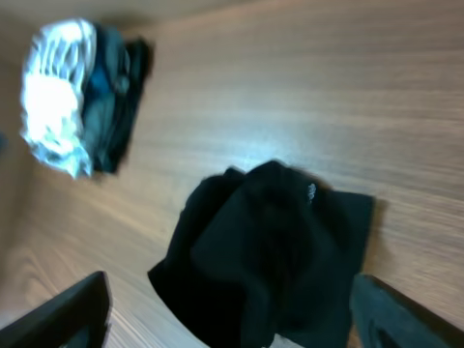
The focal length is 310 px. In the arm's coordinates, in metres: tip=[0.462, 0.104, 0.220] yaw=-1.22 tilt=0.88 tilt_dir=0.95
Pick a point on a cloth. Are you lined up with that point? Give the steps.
Cloth: at (246, 259)
Where the gripper would land if lowered vertically: (383, 267)
Error right in the picture ≈ -0.096 m
Error up in the picture ≈ 0.006 m
Picture right, in the arm's axes = (cos(yaw), sin(yaw)) = (cos(-1.22), sin(-1.22)) = (0.344, -0.939)
Picture up, in the arm's axes = (-sin(yaw), cos(yaw)) = (0.939, 0.344)
Move = error right · picture right + error up · picture up = -0.096 · (0.344, -0.939) + 0.006 · (0.939, 0.344) = (-0.027, 0.092) m
Target = tip + move = (0.462, 0.104) + (-0.027, 0.092) = (0.435, 0.196) m
Distance to move = √((-0.027)² + 0.092²) = 0.096 m
Lined up (within 0.02 m)? 0.096 ≥ 0.02, so no
